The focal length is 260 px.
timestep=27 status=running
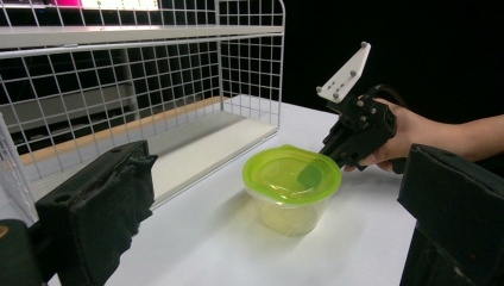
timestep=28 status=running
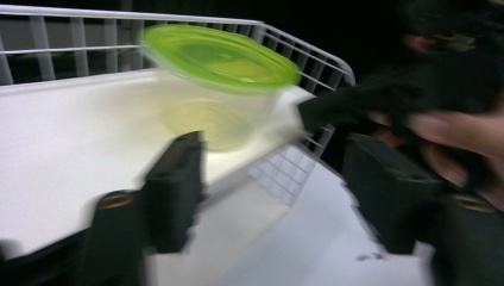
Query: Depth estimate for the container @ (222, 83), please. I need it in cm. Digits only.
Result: 15.2
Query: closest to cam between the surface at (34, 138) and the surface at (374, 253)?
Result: surface at (34, 138)
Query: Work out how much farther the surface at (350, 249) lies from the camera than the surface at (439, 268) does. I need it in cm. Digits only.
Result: 34.7
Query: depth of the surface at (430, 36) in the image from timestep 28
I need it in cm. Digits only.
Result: 18.7
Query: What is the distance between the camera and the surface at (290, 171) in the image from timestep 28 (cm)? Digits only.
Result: 52.1
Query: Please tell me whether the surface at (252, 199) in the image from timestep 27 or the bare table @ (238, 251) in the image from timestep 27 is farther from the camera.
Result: surface at (252, 199) in the image from timestep 27
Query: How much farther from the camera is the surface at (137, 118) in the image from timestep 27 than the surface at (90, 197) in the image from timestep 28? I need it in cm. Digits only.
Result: 42.3
